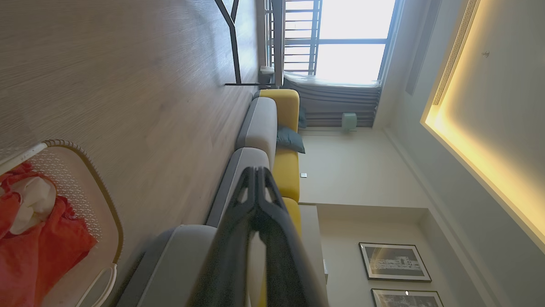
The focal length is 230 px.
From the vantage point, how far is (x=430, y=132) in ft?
8.961

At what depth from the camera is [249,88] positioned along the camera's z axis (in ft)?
8.806

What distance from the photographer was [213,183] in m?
1.513

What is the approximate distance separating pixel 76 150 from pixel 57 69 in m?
0.250

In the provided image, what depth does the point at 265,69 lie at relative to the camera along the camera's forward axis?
3500mm

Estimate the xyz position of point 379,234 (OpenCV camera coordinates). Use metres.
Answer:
(1.181, 0.898, 2.558)

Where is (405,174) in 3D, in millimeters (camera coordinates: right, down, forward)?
(1713, 273, 2974)

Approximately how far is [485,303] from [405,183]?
4.414 ft

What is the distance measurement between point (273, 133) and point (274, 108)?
533mm

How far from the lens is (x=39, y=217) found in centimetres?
35.9

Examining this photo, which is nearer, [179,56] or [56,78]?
[56,78]

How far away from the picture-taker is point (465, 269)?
201.4 centimetres

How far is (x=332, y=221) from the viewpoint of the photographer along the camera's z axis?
269.2cm

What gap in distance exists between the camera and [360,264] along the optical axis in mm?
2291

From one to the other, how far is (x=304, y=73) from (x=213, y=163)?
2.771 meters

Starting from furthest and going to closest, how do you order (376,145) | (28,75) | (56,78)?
1. (376,145)
2. (56,78)
3. (28,75)

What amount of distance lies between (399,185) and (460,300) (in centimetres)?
122.2

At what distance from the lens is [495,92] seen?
1965 millimetres

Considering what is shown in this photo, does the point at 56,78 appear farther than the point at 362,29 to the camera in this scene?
No

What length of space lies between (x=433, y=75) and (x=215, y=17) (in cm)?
272.4

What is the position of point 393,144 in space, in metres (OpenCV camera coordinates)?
(1.844, -0.142, 3.494)

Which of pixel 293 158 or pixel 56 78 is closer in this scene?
pixel 56 78

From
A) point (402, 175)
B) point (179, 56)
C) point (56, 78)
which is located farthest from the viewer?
point (402, 175)
